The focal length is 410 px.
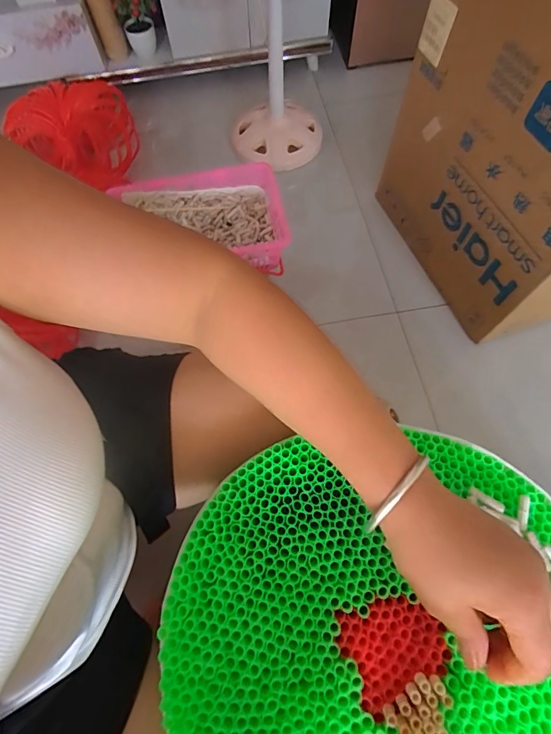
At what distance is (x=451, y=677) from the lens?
31.9 centimetres

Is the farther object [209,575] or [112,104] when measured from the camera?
[112,104]

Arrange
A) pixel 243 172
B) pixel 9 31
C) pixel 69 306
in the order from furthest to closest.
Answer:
1. pixel 9 31
2. pixel 243 172
3. pixel 69 306

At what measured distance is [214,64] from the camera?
1.21m

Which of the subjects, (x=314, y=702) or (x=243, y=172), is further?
(x=243, y=172)

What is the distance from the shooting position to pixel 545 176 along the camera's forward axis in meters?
0.64

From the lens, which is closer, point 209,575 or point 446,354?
point 209,575

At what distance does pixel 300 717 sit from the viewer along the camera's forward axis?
0.31 m

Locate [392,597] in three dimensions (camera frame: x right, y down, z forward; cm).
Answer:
(9.1, 18.0, 33.8)

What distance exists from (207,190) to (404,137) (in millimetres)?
504

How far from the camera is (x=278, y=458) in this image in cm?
37.0

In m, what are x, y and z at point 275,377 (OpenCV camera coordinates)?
(-0.001, 0.007, 0.295)

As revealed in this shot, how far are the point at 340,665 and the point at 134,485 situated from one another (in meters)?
0.31

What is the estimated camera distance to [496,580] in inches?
9.48

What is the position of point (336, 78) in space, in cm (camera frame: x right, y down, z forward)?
(20.0, -94.7, 127.4)

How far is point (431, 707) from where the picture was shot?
30.1cm

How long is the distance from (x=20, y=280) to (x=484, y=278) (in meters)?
0.85

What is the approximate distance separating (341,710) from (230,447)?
0.22 m

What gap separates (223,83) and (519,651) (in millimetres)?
1520

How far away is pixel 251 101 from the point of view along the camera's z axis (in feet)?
4.09

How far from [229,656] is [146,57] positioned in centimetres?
152.4

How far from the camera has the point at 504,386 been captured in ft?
3.06

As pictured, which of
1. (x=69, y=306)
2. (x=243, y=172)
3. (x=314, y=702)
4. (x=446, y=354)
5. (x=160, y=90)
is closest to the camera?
(x=69, y=306)
